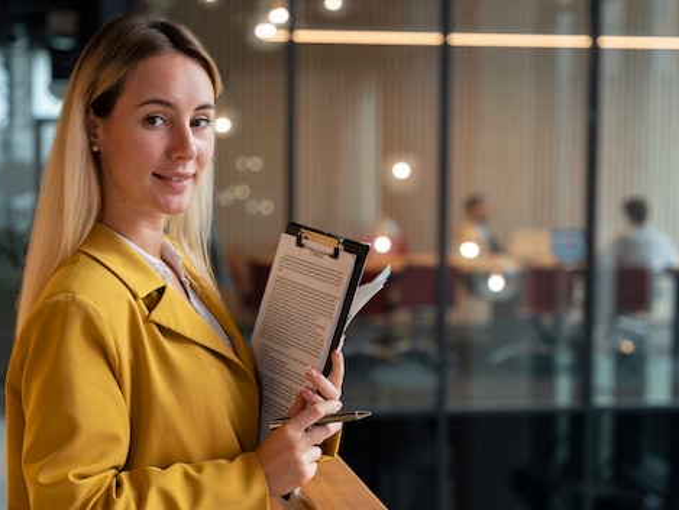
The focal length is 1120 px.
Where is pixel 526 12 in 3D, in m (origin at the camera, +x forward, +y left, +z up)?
(7.06, -1.17, 1.52)

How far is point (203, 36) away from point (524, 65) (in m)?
2.02

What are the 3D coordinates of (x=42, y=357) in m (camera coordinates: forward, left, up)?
(1.57, 0.42, -0.14)

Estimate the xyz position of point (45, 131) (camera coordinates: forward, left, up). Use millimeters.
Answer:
(7692, 2021, 851)

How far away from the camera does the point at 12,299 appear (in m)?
7.88

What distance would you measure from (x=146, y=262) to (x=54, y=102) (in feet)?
20.6

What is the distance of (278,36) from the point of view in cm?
690

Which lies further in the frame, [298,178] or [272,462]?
[298,178]

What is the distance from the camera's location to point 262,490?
168cm

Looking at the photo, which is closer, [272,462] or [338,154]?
[272,462]

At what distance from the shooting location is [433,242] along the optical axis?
282 inches

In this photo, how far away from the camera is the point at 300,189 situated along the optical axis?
7013 millimetres

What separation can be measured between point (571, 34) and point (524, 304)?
1744 mm

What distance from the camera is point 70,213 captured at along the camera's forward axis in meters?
1.72

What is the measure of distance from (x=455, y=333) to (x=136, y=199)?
5587 millimetres

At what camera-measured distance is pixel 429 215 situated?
715 cm

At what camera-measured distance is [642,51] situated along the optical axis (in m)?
7.20

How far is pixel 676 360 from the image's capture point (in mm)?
7370

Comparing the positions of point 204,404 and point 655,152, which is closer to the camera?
point 204,404

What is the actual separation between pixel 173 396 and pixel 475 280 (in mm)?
5644

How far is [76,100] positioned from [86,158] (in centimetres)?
9
